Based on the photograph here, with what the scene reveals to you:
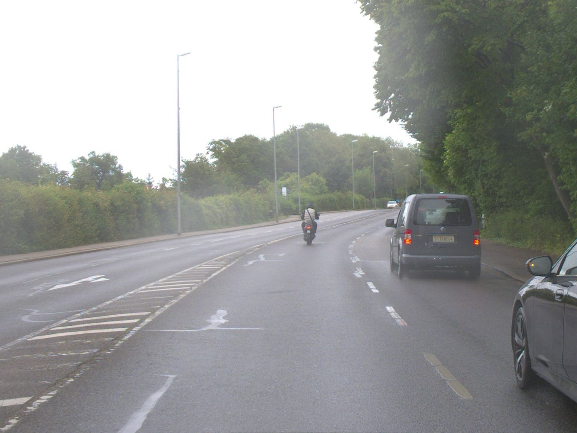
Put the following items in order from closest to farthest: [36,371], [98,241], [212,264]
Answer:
[36,371] < [212,264] < [98,241]

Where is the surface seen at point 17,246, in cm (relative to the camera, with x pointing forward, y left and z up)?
(4368, 957, -105)

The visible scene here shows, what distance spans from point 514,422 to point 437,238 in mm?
16757

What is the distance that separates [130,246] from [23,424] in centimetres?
4433

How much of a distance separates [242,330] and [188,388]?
15.3 ft

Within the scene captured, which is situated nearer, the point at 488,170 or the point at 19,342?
the point at 19,342

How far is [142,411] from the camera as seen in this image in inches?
364

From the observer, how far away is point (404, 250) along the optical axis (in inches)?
1110

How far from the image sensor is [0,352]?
42.1 feet

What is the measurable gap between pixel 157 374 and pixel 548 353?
3.67m

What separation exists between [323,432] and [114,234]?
50791 millimetres

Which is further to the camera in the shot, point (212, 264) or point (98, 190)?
point (98, 190)

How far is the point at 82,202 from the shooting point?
52.6 metres

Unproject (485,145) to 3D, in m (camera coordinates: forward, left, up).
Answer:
(44.82, -7.16, 2.54)

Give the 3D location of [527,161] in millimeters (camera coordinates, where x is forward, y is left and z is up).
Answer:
(41339, -7996, 1839)

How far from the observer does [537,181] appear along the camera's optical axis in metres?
40.8

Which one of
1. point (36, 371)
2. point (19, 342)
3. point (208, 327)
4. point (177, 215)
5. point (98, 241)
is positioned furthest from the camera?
point (177, 215)

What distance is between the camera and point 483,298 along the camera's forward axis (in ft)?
68.3

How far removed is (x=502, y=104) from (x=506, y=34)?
2.73 metres

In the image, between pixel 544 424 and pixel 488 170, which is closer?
pixel 544 424

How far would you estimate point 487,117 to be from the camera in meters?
40.1

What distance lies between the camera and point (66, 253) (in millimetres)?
43138

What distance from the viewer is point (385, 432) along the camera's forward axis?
27.9 feet
